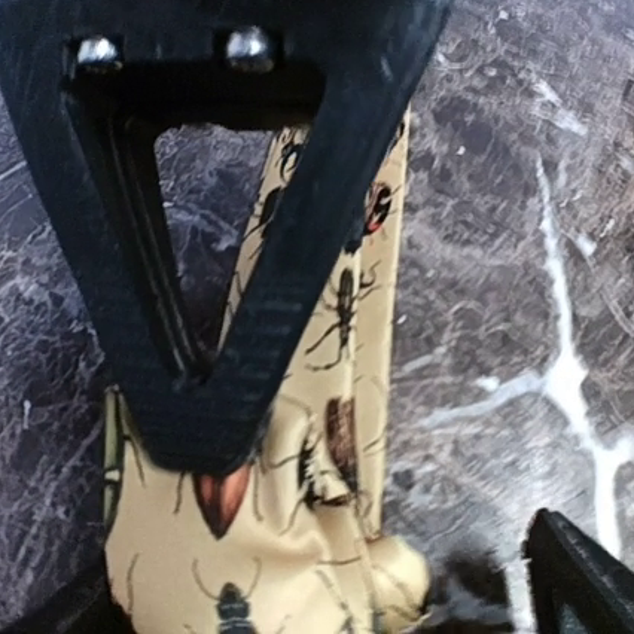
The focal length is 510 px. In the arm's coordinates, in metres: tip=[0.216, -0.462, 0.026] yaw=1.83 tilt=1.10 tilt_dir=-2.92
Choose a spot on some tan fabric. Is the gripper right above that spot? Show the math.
Tan fabric: pixel (270, 548)
Spot straight below the gripper: (350, 549)
Offset right in the image ≈ -0.014 m
Offset up in the image ≈ -0.003 m
Image right, in the arm's axes = (cos(yaw), sin(yaw)) = (cos(1.83), sin(1.83)) = (-0.256, 0.967)
Image up, in the arm's axes = (-sin(yaw), cos(yaw)) = (-0.967, -0.256)
Move = offset right × image right + offset up × image up = -0.014 × (-0.256, 0.967) + (-0.003) × (-0.967, -0.256) = (0.006, -0.013) m
New position = tip + move = (0.216, -0.462) + (0.006, -0.013) = (0.222, -0.475) m
Length of the move = √(0.006² + (-0.013)²) = 0.014 m
Lined up (within 0.02 m)? 0.014 < 0.02, so yes
